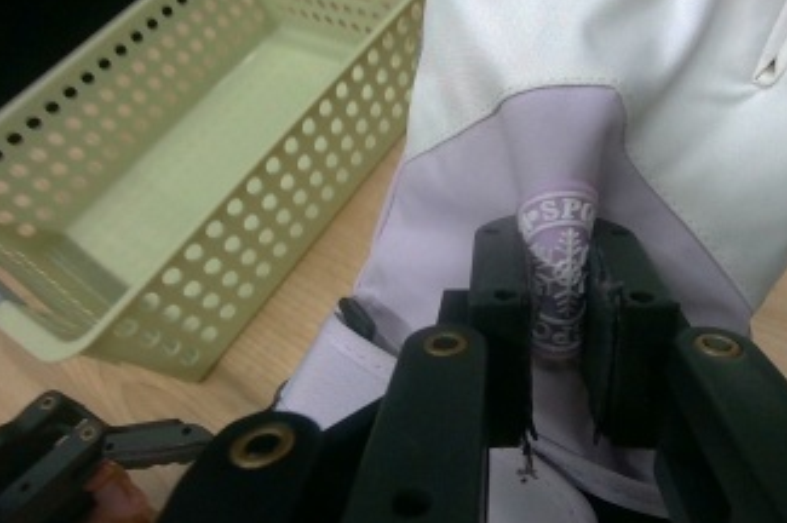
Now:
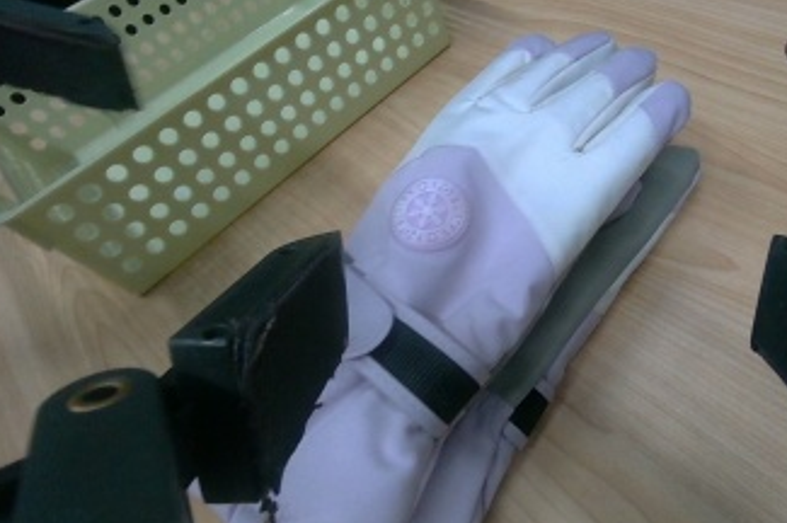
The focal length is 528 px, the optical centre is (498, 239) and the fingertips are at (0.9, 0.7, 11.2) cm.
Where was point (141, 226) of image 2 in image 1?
[196, 319]
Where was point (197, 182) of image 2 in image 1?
[242, 265]
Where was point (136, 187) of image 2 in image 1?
[190, 284]
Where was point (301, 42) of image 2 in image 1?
[324, 111]
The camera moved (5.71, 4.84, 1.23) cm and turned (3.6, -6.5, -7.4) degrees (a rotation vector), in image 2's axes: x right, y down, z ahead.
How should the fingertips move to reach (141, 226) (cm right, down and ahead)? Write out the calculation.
Same point in image 1: (196, 319)
Lens distortion: small
Corrected for the turn = (196, 319) rotated by (-3.6, 6.5, 7.4) degrees = (259, 314)
Shift in x = 259 − 141 = 118 px
Pixels from centre = 259 − 498 = -239 px
Depth = (focal length × move right − pixels from centre × move ahead) ÷ shift = (528 × 5.71 − (-239) × 1.23) ÷ 118 = (3014.88 − (-293.97)) ÷ 118 = 3308.85 ÷ 118 = 28.0 cm
Right of the camera ≈ -19.1 cm
Down from the camera ≈ -0.7 cm
Offset = (right, down, depth) − fingertips = (-19.1, -0.7, 28.0) − (0.9, 0.7, 11.2) = (-20.0, -1.4, 16.8) cm
Between the fingers? no
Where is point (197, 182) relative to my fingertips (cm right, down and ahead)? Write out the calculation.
Same point in image 1: (242, 265)
Lens distortion: small
Corrected for the turn = (242, 265) rotated by (-3.6, 6.5, 7.4) degrees = (308, 268)
Shift in x = 308 − 197 = 111 px
Pixels from centre = 308 − 498 = -190 px
Depth = (focal length × move right − pixels from centre × move ahead) ÷ shift = (528 × 5.71 − (-190) × 1.23) ÷ 111 = (3014.88 − (-233.7)) ÷ 111 = 3248.58 ÷ 111 = 29.3 cm
Right of the camera ≈ -16.9 cm
Down from the camera ≈ -3.1 cm
Offset = (right, down, depth) − fingertips = (-16.9, -3.1, 29.3) − (0.9, 0.7, 11.2) = (-17.8, -3.8, 18.1) cm
Between the fingers? no
